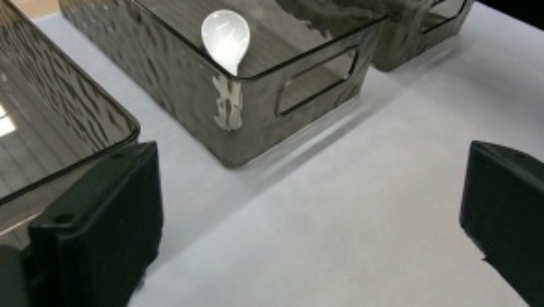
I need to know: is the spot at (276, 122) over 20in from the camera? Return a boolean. False
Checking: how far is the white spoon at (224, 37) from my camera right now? 13.7in.
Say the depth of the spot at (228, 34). 13.8in.
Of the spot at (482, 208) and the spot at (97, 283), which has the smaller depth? The spot at (97, 283).
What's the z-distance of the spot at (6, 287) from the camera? 2.2in.
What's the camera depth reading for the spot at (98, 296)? 2.7in.
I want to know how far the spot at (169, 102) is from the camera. 11.4in.
